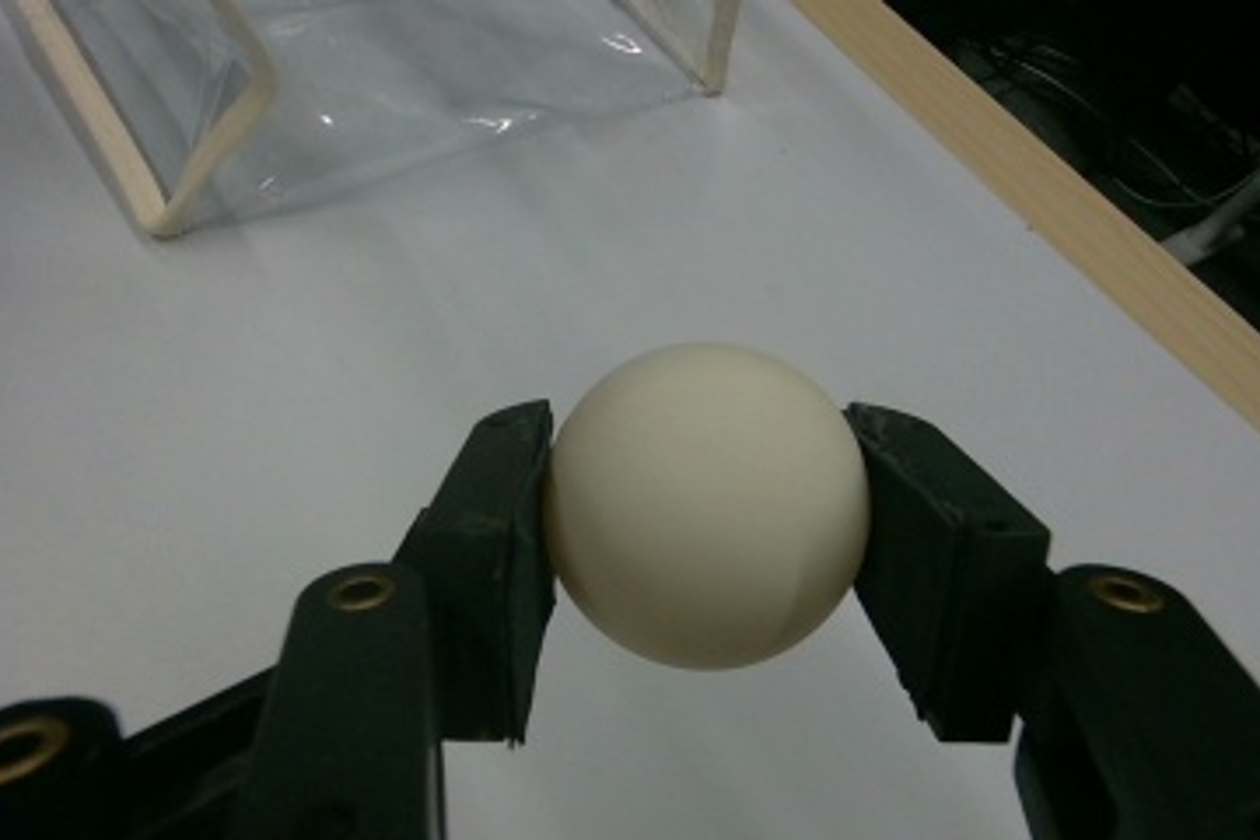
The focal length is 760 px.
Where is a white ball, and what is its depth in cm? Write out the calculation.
Pixel: (705, 484)
Endpoints: (705, 344), (705, 666)
Size in pixels = 666 - 344 = 322 px
True size ≈ 3.7 cm
Distance from the camera = focal length × true size / size in pixels = 760 × 3.7 / 322 = 8.7 cm
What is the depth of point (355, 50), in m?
0.321
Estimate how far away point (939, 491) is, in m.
0.077
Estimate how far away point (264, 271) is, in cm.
25.4
